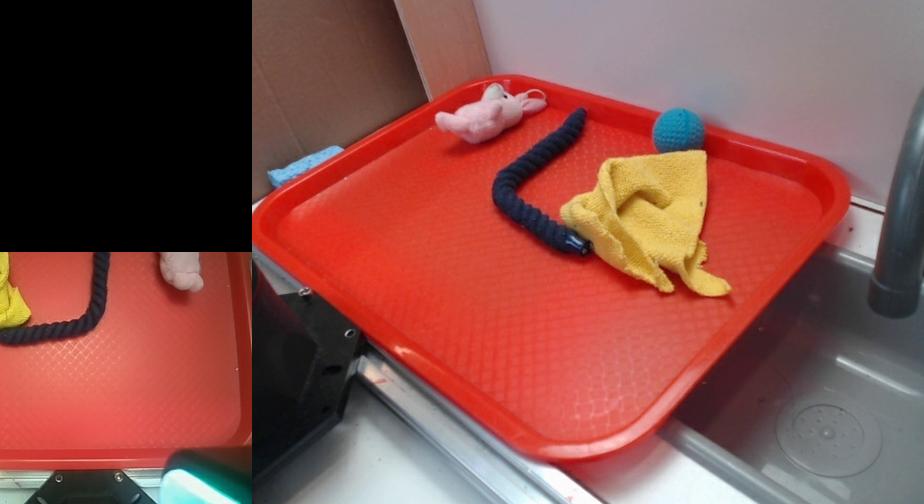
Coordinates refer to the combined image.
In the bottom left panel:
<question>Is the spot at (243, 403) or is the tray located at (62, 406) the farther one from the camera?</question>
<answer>the spot at (243, 403)</answer>
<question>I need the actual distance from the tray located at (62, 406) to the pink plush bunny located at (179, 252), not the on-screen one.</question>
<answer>201 millimetres</answer>
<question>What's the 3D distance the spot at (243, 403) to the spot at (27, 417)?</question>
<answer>237 millimetres</answer>
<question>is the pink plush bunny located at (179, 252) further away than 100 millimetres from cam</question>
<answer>yep</answer>
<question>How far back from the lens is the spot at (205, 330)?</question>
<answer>334 millimetres</answer>
